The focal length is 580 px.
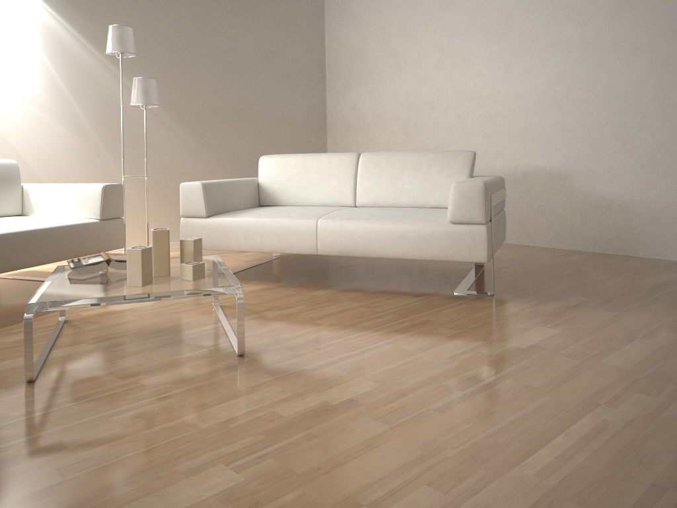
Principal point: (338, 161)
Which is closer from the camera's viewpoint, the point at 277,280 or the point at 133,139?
the point at 277,280

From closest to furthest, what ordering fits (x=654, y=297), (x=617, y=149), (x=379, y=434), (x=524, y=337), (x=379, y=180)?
(x=379, y=434), (x=524, y=337), (x=654, y=297), (x=379, y=180), (x=617, y=149)

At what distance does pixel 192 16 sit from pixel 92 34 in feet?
2.99

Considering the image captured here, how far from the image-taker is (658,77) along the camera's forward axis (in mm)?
3818

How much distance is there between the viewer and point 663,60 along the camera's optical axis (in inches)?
150

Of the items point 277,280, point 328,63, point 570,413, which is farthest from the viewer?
point 328,63

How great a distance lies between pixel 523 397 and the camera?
5.47 feet

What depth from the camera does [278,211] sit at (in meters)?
3.38

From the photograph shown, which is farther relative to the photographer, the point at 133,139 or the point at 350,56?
the point at 350,56

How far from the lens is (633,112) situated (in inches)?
155

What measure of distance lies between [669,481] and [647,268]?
2584 mm

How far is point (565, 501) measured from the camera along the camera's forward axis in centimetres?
117

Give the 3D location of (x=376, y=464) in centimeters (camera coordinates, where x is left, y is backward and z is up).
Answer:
(-9, -132, -69)

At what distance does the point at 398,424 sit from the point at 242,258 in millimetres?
2773

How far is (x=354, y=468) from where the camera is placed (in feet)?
4.27

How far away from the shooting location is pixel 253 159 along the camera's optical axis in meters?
5.52

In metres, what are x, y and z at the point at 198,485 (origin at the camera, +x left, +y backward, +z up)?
(0.30, -1.25, -0.70)

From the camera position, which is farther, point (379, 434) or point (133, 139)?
point (133, 139)

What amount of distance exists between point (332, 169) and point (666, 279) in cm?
202

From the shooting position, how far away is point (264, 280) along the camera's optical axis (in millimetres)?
3363

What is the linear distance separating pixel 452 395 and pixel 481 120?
338 centimetres

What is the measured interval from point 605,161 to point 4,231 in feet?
12.2

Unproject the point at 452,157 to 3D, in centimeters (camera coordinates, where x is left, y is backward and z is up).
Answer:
(-69, -349, 3)
